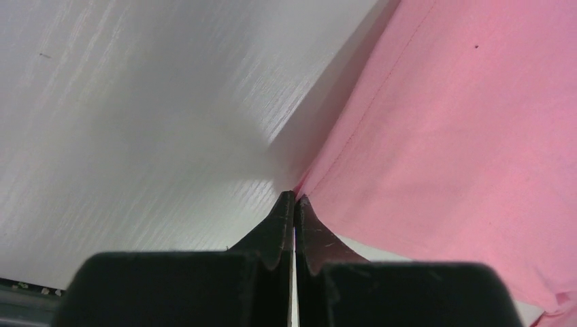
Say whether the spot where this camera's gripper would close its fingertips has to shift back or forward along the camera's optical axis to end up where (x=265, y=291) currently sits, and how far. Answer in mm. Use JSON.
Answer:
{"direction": "back", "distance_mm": 101}

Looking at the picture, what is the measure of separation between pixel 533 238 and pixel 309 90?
0.766 ft

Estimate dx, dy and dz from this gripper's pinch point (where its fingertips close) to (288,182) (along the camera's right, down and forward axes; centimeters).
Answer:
(-0.3, -0.9, 1.3)

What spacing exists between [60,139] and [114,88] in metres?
0.032

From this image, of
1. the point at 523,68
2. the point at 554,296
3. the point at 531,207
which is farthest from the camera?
the point at 554,296

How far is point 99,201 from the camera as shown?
0.137 m

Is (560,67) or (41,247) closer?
(41,247)

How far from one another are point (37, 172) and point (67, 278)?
0.061 metres

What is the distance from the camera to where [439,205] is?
198mm

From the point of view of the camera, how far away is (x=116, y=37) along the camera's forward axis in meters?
0.112

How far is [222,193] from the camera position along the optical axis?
0.505 ft

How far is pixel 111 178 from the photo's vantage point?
134mm

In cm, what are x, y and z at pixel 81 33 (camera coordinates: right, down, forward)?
(-7.9, -4.8, 10.8)

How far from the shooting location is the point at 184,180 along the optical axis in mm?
145

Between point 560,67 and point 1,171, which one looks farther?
point 560,67

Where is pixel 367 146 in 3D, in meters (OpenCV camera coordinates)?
(0.041, -0.009, 0.164)

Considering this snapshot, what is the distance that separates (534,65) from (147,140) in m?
0.217

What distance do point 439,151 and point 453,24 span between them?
71 mm

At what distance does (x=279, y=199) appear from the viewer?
0.133 m

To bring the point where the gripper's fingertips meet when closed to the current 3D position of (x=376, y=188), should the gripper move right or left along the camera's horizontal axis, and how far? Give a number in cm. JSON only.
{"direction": "right", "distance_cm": 5.0}

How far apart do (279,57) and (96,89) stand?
0.076m

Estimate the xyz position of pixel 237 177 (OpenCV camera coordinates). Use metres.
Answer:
(-0.029, 0.007, 0.152)

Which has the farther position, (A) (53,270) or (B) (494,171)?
(B) (494,171)

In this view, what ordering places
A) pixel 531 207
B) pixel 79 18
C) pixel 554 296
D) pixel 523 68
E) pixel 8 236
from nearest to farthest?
pixel 79 18
pixel 8 236
pixel 523 68
pixel 531 207
pixel 554 296

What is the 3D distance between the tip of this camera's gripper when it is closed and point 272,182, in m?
0.018

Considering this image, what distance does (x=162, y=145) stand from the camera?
0.134 metres

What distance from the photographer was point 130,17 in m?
0.110
